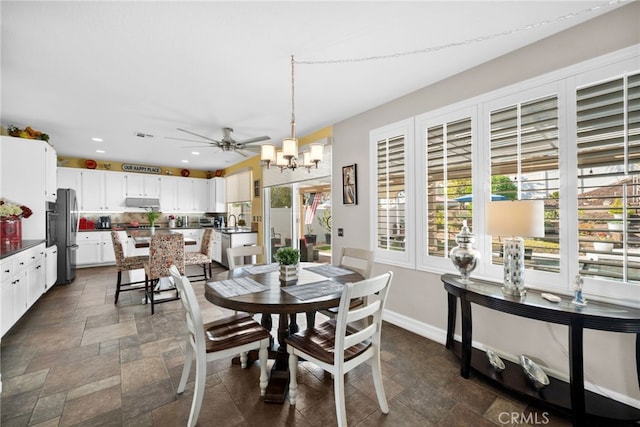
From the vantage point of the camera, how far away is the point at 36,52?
2.17 m

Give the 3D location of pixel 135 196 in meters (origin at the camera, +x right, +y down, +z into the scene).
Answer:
(-4.75, -0.44, 6.79)

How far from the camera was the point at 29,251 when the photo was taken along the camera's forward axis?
3135mm

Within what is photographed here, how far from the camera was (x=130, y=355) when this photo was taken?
7.98 ft

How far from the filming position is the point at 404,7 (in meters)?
1.72

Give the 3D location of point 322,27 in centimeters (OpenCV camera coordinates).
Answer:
(2, -134, 190)

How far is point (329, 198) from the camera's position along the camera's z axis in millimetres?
4102

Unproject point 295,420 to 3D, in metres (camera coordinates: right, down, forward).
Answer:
(-0.15, 1.30, 1.66)

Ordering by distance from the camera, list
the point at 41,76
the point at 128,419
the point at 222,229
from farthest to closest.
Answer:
the point at 222,229 → the point at 41,76 → the point at 128,419

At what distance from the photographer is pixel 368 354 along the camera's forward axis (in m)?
1.71

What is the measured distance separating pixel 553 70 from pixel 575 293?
5.40 ft

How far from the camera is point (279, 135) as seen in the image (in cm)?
462

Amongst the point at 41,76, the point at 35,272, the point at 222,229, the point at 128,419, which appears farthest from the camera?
the point at 222,229

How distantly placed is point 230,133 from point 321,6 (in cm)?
291

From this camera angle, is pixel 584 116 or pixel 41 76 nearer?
pixel 584 116

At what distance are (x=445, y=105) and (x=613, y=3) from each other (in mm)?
1176

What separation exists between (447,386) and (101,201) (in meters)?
7.85

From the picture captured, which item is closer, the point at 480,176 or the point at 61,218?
the point at 480,176

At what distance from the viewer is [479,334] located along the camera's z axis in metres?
2.41

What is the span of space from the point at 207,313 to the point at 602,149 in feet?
13.6

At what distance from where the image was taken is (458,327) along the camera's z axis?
8.44 feet

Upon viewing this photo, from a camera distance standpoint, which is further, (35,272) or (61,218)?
(61,218)

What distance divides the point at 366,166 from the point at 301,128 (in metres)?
1.40
